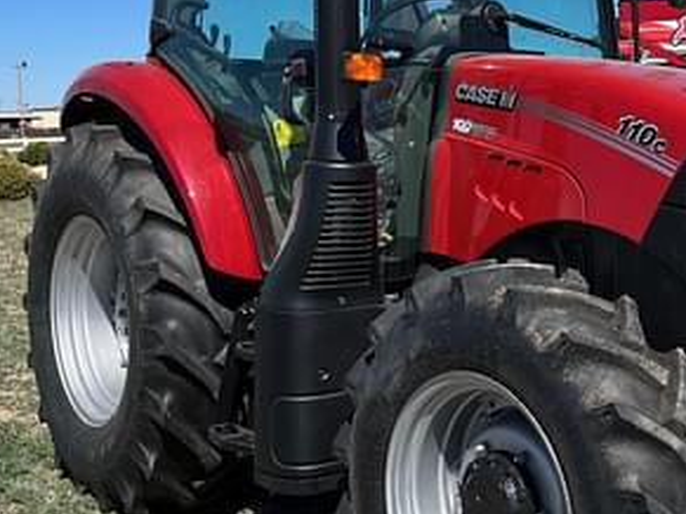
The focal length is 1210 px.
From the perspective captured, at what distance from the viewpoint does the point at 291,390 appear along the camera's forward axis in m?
3.49

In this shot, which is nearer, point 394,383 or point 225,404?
point 394,383

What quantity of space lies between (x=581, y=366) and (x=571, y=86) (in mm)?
876

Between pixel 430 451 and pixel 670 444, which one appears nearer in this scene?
pixel 670 444

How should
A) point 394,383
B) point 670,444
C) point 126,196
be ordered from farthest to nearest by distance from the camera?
point 126,196 → point 394,383 → point 670,444

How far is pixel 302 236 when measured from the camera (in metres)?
3.55

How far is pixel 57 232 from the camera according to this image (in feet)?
16.4

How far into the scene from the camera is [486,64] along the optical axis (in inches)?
139

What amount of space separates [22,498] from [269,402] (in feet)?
5.82

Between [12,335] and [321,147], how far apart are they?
5.20m

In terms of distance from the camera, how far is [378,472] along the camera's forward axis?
316 centimetres

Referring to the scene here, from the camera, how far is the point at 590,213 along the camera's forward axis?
3078mm

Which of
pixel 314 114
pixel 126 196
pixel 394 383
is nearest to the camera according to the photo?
pixel 394 383

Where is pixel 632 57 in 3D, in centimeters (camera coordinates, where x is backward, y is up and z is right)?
(-454, 77, 111)

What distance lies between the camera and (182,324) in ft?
13.6

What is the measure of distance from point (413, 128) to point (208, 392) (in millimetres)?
1154

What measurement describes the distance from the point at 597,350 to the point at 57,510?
2.73 meters

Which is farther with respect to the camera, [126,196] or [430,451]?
[126,196]

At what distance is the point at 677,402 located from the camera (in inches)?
103

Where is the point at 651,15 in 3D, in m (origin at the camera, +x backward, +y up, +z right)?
(-16.59, 3.42, 4.35)

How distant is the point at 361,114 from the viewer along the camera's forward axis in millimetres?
3633

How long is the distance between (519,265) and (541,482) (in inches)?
21.5

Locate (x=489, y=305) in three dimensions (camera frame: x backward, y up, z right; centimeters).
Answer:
(-288, -12, 35)
